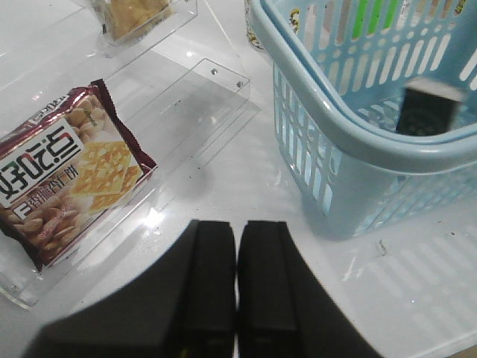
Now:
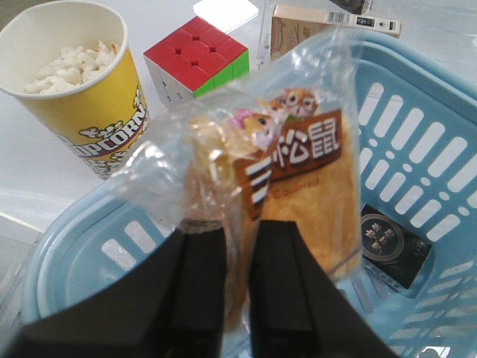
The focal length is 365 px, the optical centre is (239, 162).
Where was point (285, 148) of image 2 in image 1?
out of view
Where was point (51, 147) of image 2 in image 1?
[220, 22]
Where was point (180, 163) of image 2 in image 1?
out of view
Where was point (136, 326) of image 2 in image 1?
on the gripper
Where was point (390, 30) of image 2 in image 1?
out of view
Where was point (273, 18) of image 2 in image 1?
out of view
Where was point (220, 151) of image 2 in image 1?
out of view
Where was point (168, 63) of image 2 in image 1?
out of view
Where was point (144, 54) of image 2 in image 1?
out of view
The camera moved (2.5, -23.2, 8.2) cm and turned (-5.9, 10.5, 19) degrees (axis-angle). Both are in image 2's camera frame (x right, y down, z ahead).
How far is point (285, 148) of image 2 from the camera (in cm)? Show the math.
Same point in image 1: out of view, so can't triangulate
Depth ~ 11.9 cm
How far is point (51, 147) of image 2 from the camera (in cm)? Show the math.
Same point in image 1: (220, 22)
Lens distortion: small
With the camera's turn undone = (220, 22) rotated by (5.9, -10.5, -19) degrees = (94, -2)
Parallax in y = -2 - 147 = -149 px
Pixels from centre = -2 - 162 = -164 px
Depth = (focal length * move down - pixels from centre * move ahead) / parallax = (365 * (-23.2) - (-164) * 8.2) / (-149) = (-8468 - (-1344.8)) / (-149) = -7123.2 / (-149) = 47.8 cm
